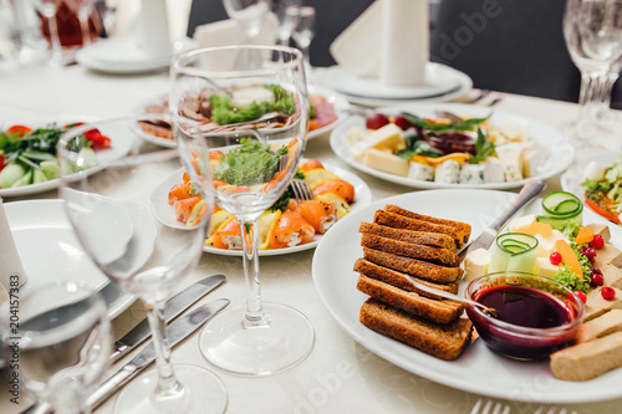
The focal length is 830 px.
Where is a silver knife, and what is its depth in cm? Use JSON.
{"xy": [169, 315], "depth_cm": 59.0}
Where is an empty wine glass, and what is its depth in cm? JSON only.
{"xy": [246, 183], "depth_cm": 52.2}
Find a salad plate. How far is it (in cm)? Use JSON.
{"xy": [536, 133], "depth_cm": 89.6}
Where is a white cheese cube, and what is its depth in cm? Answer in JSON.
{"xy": [386, 162], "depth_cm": 80.0}
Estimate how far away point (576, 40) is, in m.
0.908
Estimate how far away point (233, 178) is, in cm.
51.9
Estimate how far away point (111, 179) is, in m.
0.485
